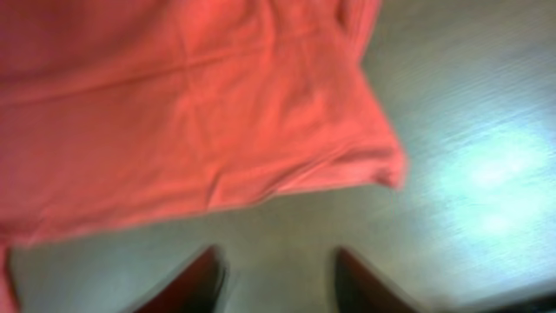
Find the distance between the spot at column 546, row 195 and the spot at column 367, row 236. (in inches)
About 5.7 in.
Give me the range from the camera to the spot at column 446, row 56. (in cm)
About 20.8 cm.
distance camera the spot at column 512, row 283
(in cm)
About 25.2 cm.
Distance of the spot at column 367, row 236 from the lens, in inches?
About 10.0 in.
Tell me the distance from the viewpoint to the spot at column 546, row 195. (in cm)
About 22.8 cm.
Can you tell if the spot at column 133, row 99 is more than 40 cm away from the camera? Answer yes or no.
No.
